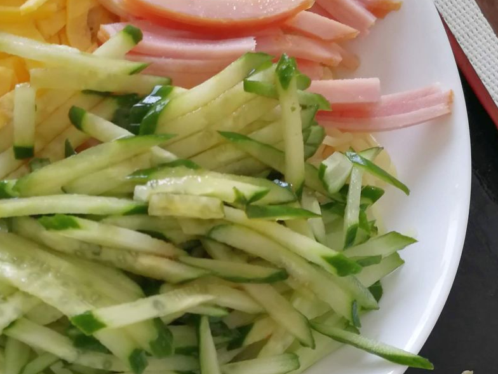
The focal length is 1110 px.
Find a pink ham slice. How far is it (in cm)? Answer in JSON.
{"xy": [212, 11], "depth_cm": 30.4}
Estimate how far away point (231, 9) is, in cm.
30.5
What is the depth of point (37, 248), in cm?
28.7
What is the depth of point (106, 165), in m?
0.286
